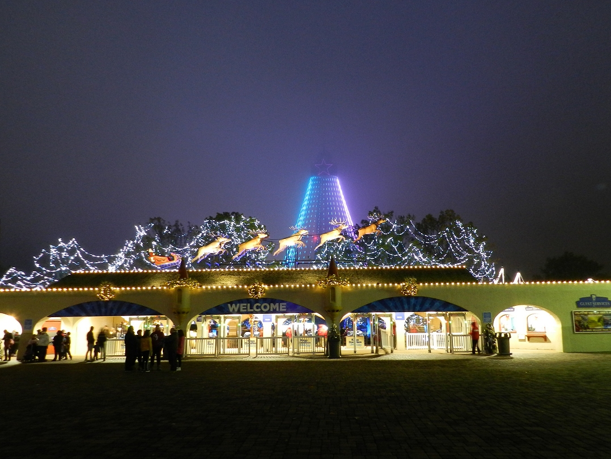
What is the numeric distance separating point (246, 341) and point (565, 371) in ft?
43.8

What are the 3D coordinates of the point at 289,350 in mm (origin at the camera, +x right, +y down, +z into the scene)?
(-696, 5509, 22053)

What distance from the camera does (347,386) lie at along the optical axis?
11.5 m

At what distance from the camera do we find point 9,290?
23.3 meters

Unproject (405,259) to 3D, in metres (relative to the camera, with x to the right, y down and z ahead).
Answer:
(8.54, 2.53, 41.21)

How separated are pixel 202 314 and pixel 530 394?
16206 mm

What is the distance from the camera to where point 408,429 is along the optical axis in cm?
692

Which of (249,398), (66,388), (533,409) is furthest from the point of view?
(66,388)

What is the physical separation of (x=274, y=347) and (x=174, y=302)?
16.7 ft

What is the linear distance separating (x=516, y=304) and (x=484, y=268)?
19.0m

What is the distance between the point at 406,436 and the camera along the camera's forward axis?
6.54 metres

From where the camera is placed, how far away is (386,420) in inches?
300

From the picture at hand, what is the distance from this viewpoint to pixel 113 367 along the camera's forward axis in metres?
17.8

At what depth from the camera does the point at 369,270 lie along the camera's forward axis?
24.5 metres

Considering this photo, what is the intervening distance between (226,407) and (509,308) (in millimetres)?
17310

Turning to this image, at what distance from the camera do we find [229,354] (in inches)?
851

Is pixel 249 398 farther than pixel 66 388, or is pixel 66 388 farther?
pixel 66 388

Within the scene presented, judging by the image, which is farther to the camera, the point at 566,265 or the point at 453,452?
the point at 566,265

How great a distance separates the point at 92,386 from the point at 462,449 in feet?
32.2

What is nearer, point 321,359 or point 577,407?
point 577,407

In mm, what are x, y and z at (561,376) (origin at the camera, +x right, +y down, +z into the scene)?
(6686, 3829, 12358)

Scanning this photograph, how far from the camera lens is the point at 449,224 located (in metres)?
47.9

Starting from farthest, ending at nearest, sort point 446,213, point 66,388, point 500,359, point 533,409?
point 446,213 > point 500,359 > point 66,388 > point 533,409
